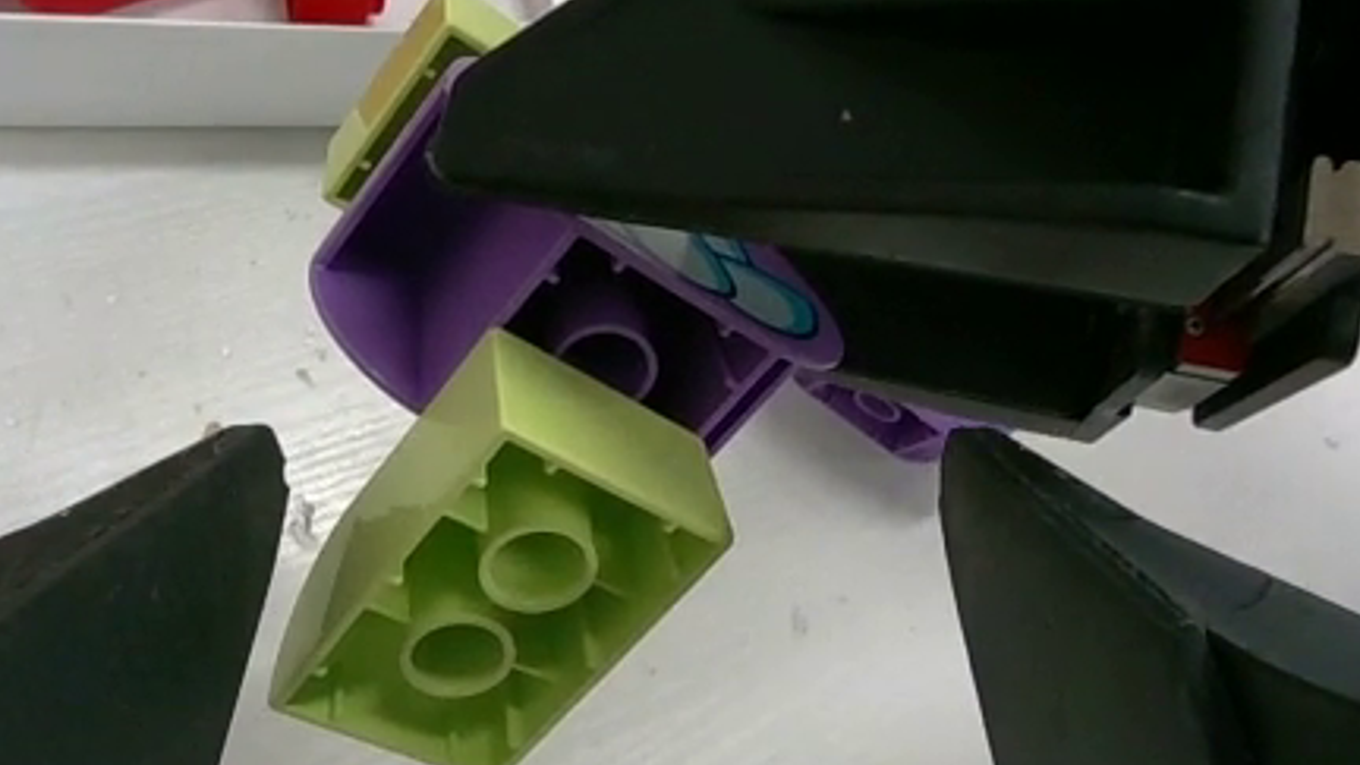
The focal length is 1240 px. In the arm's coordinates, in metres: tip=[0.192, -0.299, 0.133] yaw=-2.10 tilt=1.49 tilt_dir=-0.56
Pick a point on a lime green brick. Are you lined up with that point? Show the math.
Lime green brick: at (546, 514)
Spot straight below the gripper: (624, 453)
Offset right in the image ≈ -0.012 m
Offset up in the image ≈ -0.015 m
Image right, in the arm's axes = (cos(yaw), sin(yaw)) = (cos(-2.10), sin(-2.10)) = (-0.505, -0.863)
Image up, in the arm's axes = (-sin(yaw), cos(yaw)) = (0.863, -0.505)
Move = offset right × image right + offset up × image up = -0.012 × (-0.505, -0.863) + (-0.015) × (0.863, -0.505) = (-0.007, 0.018) m
New position = tip + move = (0.192, -0.299) + (-0.007, 0.018) = (0.185, -0.281) m
Length of the move = √((-0.007)² + 0.018²) = 0.019 m
Lined up (within 0.02 m)? 0.019 < 0.02, so yes
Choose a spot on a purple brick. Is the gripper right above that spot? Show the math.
Purple brick: at (684, 325)
Spot straight below the gripper: (624, 453)
Offset right in the image ≈ 0.006 m
Offset up in the image ≈ 0.017 m
Image right, in the arm's axes = (cos(yaw), sin(yaw)) = (cos(-2.10), sin(-2.10)) = (-0.505, -0.863)
Image up, in the arm's axes = (-sin(yaw), cos(yaw)) = (0.863, -0.505)
Move = offset right × image right + offset up × image up = 0.006 × (-0.505, -0.863) + 0.017 × (0.863, -0.505) = (0.012, -0.014) m
New position = tip + move = (0.192, -0.299) + (0.012, -0.014) = (0.204, -0.313) m
Length of the move = √(0.012² + (-0.014)²) = 0.018 m
Lined up (within 0.02 m)? 0.018 < 0.02, so yes
